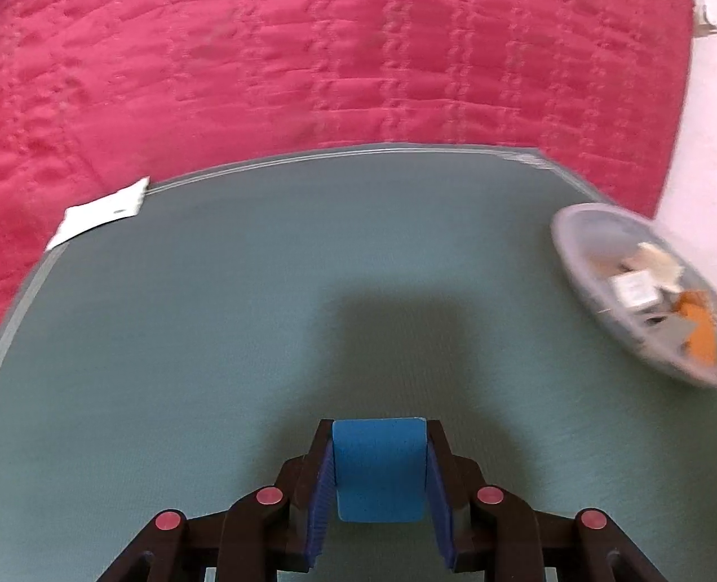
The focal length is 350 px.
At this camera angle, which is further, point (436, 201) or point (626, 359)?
point (436, 201)

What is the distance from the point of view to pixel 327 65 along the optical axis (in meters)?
0.41

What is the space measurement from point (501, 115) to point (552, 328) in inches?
17.69

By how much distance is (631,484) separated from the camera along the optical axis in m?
0.11

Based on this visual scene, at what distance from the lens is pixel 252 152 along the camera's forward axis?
1.482 ft

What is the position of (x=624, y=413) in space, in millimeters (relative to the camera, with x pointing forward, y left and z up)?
(140, -147, -63)

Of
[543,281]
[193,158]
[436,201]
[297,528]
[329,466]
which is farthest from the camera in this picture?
[193,158]

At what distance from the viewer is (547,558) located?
5.2 cm

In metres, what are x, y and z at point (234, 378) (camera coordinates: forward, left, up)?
(0.168, 0.065, -0.044)

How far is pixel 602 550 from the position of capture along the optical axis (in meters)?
0.04

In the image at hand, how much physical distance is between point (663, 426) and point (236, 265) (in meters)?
0.30

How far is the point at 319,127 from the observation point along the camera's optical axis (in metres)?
0.46

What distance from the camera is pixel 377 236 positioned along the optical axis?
27.1 cm

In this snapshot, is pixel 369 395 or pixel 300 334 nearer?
pixel 369 395

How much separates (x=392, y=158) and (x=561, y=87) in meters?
0.37

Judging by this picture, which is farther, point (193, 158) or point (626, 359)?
point (193, 158)

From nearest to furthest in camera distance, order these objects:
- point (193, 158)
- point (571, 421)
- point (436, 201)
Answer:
point (571, 421) < point (436, 201) < point (193, 158)

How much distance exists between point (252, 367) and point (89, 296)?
18.8 cm

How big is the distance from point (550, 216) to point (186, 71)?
487mm

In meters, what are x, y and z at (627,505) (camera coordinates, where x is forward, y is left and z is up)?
(0.101, -0.125, -0.095)

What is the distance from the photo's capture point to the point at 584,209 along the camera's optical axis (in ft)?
0.84

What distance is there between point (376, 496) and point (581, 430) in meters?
0.11

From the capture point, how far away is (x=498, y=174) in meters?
0.40
